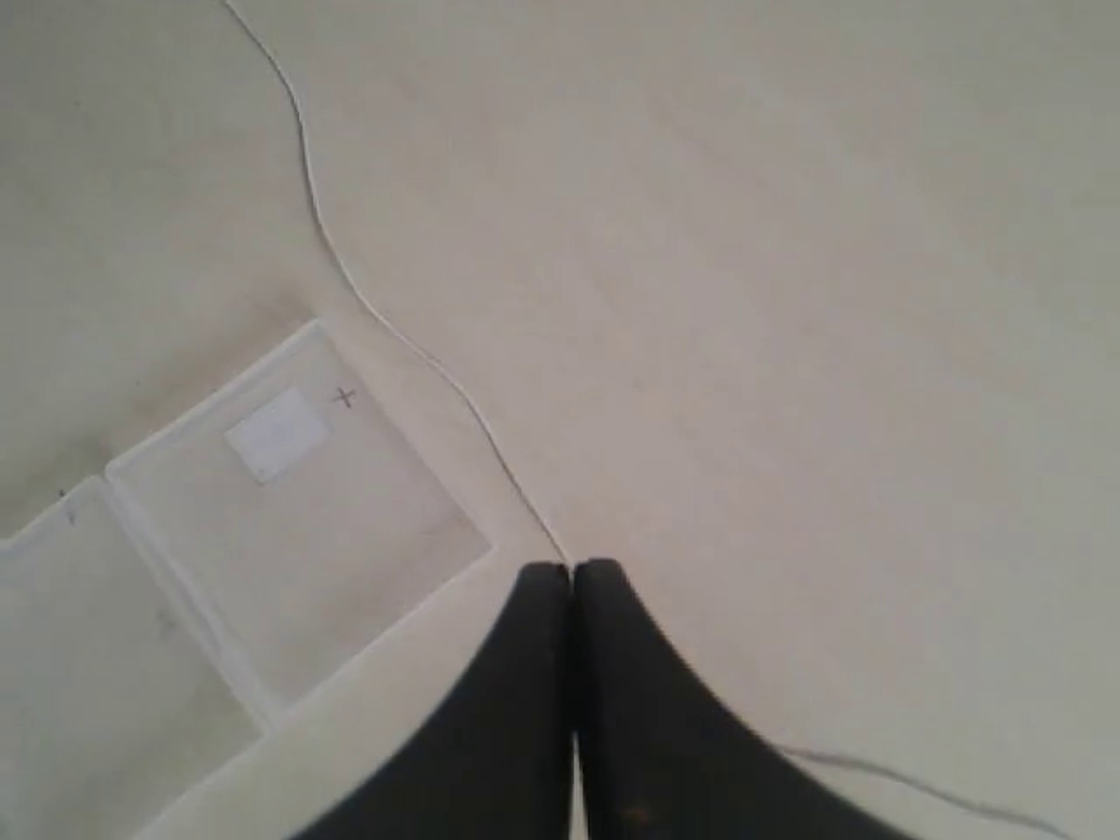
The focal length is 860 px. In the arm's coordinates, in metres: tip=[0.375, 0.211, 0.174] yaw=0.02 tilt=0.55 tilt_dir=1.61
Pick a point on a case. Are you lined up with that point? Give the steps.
Case: at (350, 525)
Going straight down, the gripper lands at: (557, 586)
Offset right in the image ≈ -0.077 m
Offset up in the image ≈ 0.021 m
Image right, in the arm's axes = (cos(yaw), sin(yaw)) = (cos(0.02), sin(0.02)) = (1.000, 0.020)
Image up, in the arm's axes = (-sin(yaw), cos(yaw)) = (-0.020, 1.000)
Move = offset right * image right + offset up * image up = -0.077 * (1.000, 0.020) + 0.021 * (-0.020, 1.000) = (-0.077, 0.019) m
New position = tip + move = (0.375, 0.211) + (-0.077, 0.019) = (0.298, 0.230) m
Length of the move = sqrt((-0.077)^2 + 0.019^2) = 0.079 m
Lined up (within 0.02 m)? 0.079 >= 0.02, so no
